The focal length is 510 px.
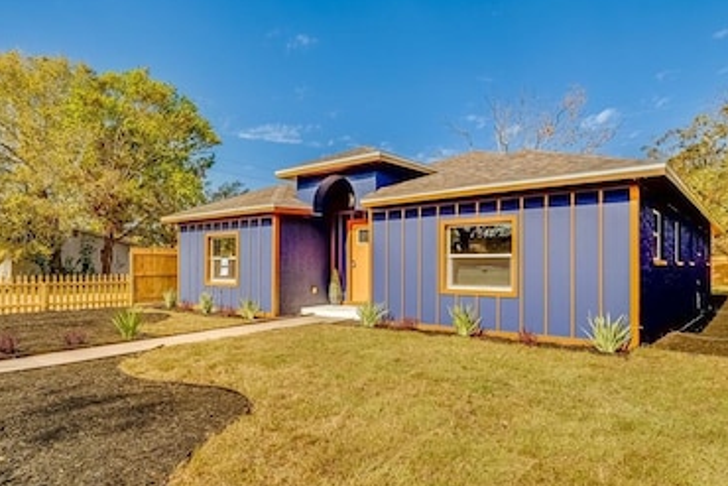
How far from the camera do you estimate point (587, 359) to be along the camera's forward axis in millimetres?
7960

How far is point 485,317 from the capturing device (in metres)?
10.1

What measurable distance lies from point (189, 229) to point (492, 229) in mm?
10101

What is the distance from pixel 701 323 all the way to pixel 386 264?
23.8 feet

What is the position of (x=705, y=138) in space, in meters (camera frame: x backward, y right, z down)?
(-31.93, 20.82, -6.64)

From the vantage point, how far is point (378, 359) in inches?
309

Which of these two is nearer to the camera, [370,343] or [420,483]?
[420,483]

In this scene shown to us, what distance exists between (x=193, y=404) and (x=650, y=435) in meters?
4.51

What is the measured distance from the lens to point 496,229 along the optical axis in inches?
396

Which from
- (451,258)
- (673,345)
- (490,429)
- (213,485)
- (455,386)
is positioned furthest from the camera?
(451,258)

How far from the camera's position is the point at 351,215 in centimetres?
1429

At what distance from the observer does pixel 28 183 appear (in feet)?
71.2

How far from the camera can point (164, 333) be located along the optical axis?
35.6ft

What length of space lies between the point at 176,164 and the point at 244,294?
42.4ft

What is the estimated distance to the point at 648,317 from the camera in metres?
9.44

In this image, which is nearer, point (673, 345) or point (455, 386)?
point (455, 386)

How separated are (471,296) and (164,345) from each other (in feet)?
19.3

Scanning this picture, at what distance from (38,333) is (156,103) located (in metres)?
15.9

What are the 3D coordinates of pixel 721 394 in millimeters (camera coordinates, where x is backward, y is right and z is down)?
(-6187, 3968, 1637)

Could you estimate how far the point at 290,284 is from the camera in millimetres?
13636

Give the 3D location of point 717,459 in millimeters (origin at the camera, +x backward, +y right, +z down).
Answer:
(-4363, 2728, 1642)

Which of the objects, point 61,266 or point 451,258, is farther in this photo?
point 61,266

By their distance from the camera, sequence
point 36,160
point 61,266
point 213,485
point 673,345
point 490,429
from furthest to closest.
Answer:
1. point 61,266
2. point 36,160
3. point 673,345
4. point 490,429
5. point 213,485
